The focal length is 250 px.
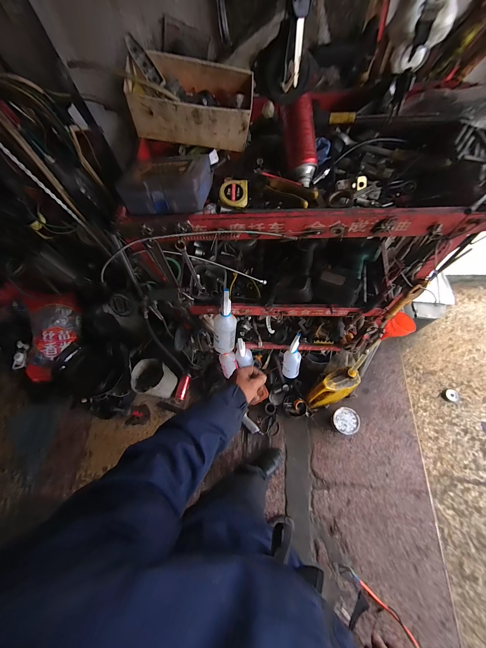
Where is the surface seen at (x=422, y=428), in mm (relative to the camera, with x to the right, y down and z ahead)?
(913, 531, 1265)

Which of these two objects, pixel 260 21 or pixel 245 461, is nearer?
pixel 260 21

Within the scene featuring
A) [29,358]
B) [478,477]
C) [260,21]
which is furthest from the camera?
[29,358]

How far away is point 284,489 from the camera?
1.211 meters

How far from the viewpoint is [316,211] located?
441 millimetres

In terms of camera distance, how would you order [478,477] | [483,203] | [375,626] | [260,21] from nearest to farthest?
[483,203] → [260,21] → [375,626] → [478,477]

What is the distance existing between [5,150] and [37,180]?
2.33 inches

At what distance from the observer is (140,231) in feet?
1.624

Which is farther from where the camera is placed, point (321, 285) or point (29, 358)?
point (29, 358)

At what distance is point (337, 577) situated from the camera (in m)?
1.079

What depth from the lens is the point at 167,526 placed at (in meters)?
0.289

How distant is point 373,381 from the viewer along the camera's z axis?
53.98 inches

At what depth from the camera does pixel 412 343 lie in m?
1.444

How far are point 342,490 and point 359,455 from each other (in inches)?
7.22

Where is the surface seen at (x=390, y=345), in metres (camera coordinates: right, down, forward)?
(0.845, 0.125, 1.430)

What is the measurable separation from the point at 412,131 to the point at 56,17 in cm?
78.3

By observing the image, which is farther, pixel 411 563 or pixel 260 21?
pixel 411 563

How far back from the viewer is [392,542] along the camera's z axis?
1117 millimetres

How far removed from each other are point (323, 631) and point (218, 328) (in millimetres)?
622

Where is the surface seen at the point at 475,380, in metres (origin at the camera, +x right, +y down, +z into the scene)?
(1.246, 0.305, 1.334)

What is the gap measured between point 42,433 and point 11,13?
1.705 m

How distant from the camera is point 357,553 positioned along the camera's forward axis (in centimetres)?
111.2

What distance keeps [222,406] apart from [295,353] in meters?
0.609
